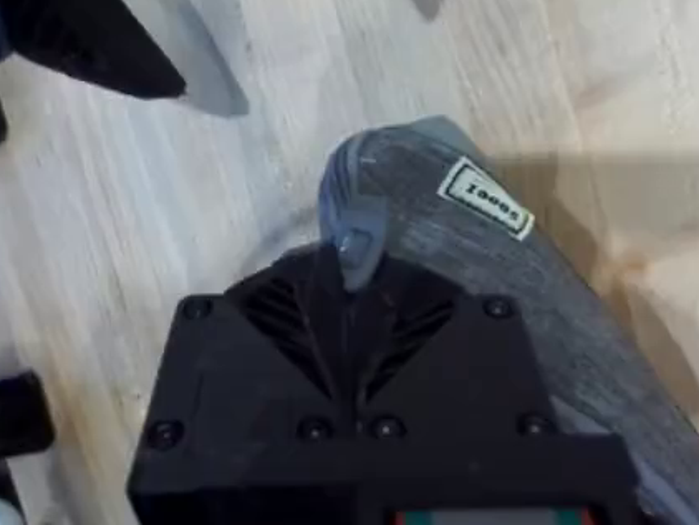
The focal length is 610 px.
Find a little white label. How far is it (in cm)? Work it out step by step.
Pixel: (471, 187)
Endpoints: (449, 174), (530, 228)
Span in pixels = √((530 - 449)² + (228 - 174)²) = 97 px
Real span ≈ 3.4 cm
Depth = focal length · real span / span in pixels = 610 · 3.4 / 97 = 21.4 cm
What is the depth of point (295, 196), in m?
0.300
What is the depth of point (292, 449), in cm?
11.4
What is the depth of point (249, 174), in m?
0.305
